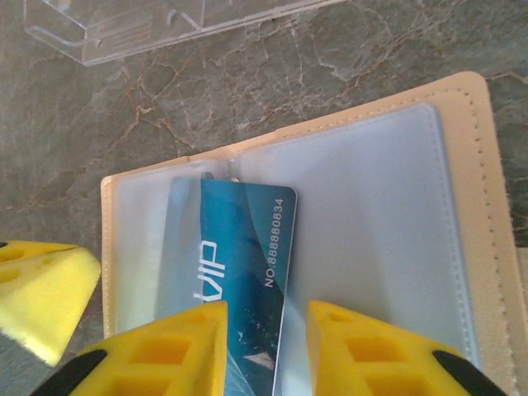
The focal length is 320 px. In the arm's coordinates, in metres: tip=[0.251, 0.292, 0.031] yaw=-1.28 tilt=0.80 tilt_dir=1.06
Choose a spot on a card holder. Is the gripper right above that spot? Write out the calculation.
Card holder: at (487, 206)
Spot straight below the gripper: (274, 314)
Offset right in the image: about 0.054 m
Offset up in the image: about 0.031 m
Image right, in the arm's axes = (cos(yaw), sin(yaw)) = (cos(-1.28), sin(-1.28)) = (0.287, -0.958)
Image up, in the arm's axes = (-sin(yaw), cos(yaw)) = (0.958, 0.287)
Move = offset right * image right + offset up * image up = 0.054 * (0.287, -0.958) + 0.031 * (0.958, 0.287) = (0.045, -0.043) m
Goal = tip + move = (0.251, 0.292) + (0.045, -0.043) = (0.296, 0.249) m
Length of the move = sqrt(0.045^2 + (-0.043)^2) = 0.062 m
Lined up (within 0.02 m)? 0.062 >= 0.02, so no
